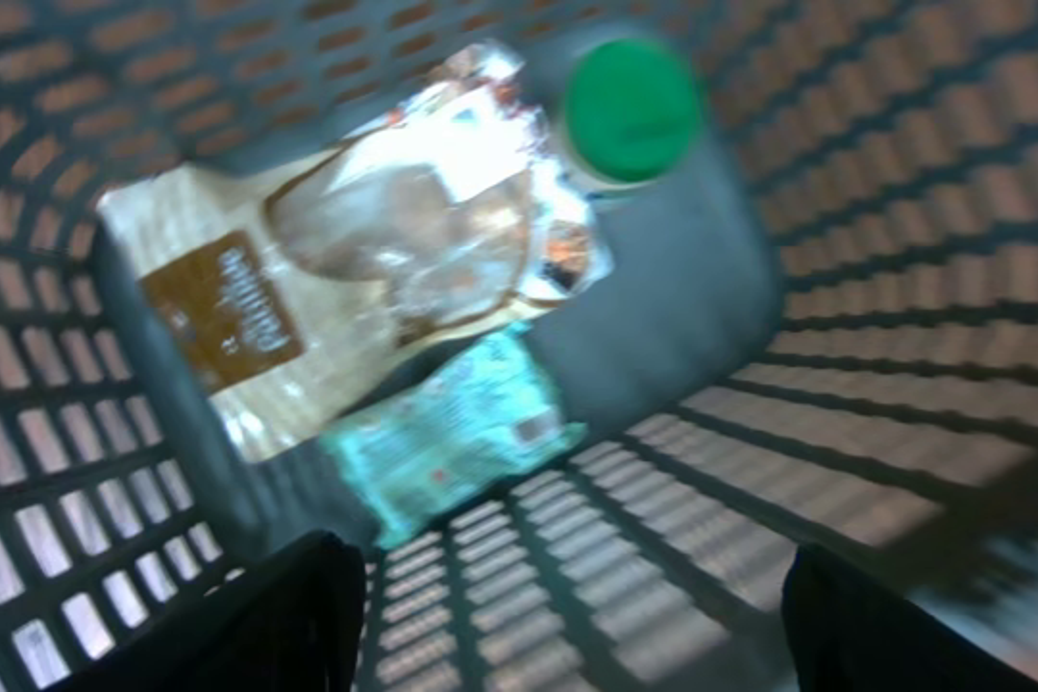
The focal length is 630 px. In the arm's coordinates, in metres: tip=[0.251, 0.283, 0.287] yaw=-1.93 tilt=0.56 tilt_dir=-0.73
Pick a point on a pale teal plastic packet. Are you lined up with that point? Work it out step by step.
Pale teal plastic packet: at (469, 431)
Going straight down, the gripper lands at: (462, 437)
Offset right in the picture ≈ 0.004 m
Offset up in the picture ≈ 0.003 m
Picture right, in the arm's axes = (cos(yaw), sin(yaw)) = (cos(-1.93), sin(-1.93)) = (-0.352, -0.936)
Picture up, in the arm's axes = (-sin(yaw), cos(yaw)) = (0.936, -0.352)
Move = offset right × picture right + offset up × picture up = 0.004 × (-0.352, -0.936) + 0.003 × (0.936, -0.352) = (0.001, -0.005) m
Goal = tip + move = (0.251, 0.283) + (0.001, -0.005) = (0.252, 0.278) m
Distance to move = √(0.001² + (-0.005)²) = 0.005 m
Lined up (within 0.02 m)? 0.005 < 0.02, so yes
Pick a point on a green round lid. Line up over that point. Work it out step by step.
Green round lid: at (631, 97)
Going straight down, the gripper lands at: (462, 437)
Offset right in the picture ≈ 0.074 m
Offset up in the picture ≈ 0.169 m
Picture right, in the arm's axes = (cos(yaw), sin(yaw)) = (cos(-1.93), sin(-1.93)) = (-0.352, -0.936)
Picture up, in the arm's axes = (-sin(yaw), cos(yaw)) = (0.936, -0.352)
Move = offset right × picture right + offset up × picture up = 0.074 × (-0.352, -0.936) + 0.169 × (0.936, -0.352) = (0.132, -0.129) m
Goal = tip + move = (0.251, 0.283) + (0.132, -0.129) = (0.383, 0.154) m
Distance to move = √(0.132² + (-0.129)²) = 0.185 m
Lined up to begin with (within 0.02 m)? 0.185 ≥ 0.02, so no
